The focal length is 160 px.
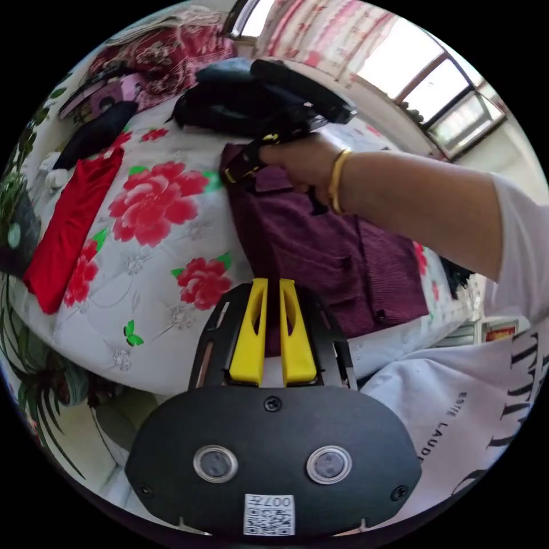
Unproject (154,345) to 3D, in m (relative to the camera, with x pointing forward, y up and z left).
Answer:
(0.167, -0.088, 0.163)

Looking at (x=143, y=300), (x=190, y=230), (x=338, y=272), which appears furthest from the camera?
(x=338, y=272)

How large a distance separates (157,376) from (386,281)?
0.443 metres

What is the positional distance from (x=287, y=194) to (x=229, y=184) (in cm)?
11.0

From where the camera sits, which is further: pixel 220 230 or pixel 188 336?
pixel 220 230

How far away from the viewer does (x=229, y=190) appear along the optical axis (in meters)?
0.256

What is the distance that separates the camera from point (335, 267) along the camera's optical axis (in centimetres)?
27.6

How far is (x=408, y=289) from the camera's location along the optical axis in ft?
1.056

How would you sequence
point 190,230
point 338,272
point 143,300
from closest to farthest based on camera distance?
point 143,300 → point 190,230 → point 338,272

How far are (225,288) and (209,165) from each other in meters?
0.258

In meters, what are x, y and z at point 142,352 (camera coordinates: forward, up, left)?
(0.158, -0.099, 0.180)

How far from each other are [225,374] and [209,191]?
11.47 inches

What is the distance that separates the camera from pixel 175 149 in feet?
0.825

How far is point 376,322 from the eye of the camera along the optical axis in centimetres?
25.8

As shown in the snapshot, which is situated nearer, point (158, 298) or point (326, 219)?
point (158, 298)

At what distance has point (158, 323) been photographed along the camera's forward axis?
177 millimetres

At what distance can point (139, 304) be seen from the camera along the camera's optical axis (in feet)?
0.573

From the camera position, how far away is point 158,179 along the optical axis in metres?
0.225

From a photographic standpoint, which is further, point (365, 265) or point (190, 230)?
point (365, 265)

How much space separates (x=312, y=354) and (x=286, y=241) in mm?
212

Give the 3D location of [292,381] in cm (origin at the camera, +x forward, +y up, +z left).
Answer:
(6.1, -4.4, -0.7)

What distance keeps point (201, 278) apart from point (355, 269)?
254 mm

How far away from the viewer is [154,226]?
208mm
